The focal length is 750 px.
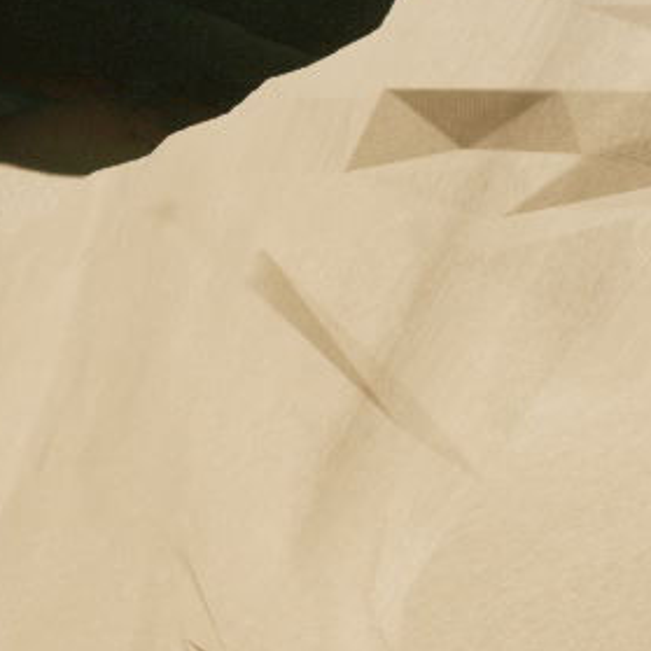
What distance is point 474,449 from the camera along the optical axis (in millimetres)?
3371

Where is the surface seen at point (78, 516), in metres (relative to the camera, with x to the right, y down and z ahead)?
(-2.00, 1.60, 6.89)

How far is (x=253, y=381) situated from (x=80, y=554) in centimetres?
236

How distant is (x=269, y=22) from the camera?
31124 millimetres

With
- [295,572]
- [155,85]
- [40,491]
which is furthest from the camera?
[155,85]

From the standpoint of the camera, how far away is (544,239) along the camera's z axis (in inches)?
127

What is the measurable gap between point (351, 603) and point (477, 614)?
2073mm

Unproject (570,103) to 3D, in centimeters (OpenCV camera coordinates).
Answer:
(111, -101, 320)

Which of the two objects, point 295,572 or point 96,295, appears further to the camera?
point 96,295

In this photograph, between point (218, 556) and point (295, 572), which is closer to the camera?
point (295, 572)

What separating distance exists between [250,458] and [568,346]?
9.38 feet

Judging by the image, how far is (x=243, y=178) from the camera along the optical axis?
5.99 metres

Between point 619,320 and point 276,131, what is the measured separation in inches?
141

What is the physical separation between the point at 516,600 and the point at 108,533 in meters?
5.04

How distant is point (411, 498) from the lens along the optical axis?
3.93 meters

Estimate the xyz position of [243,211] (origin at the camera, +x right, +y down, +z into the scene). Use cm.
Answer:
(-56, -87, 583)

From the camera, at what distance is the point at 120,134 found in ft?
112

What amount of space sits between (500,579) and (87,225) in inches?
316

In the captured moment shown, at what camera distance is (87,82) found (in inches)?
1363

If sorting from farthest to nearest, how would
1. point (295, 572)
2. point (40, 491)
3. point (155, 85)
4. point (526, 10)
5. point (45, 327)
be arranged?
point (155, 85)
point (45, 327)
point (40, 491)
point (295, 572)
point (526, 10)

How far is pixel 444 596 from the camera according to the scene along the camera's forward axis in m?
2.53

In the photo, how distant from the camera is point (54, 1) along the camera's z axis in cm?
3120

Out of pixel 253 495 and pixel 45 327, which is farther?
pixel 45 327
